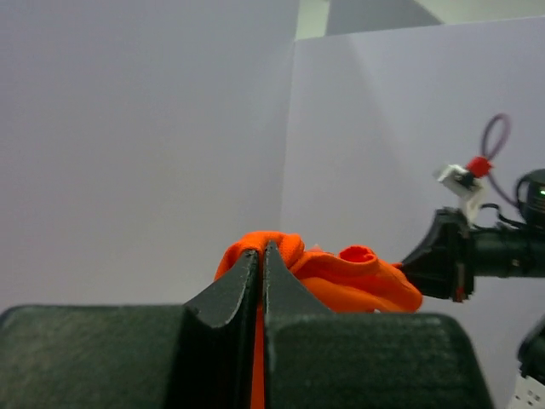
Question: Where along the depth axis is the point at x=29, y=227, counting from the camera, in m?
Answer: 0.640 meters

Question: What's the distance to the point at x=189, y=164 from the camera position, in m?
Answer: 0.871 meters

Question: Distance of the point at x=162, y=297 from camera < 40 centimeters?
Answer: no

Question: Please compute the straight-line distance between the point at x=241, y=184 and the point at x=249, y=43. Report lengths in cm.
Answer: 40.0 centimeters

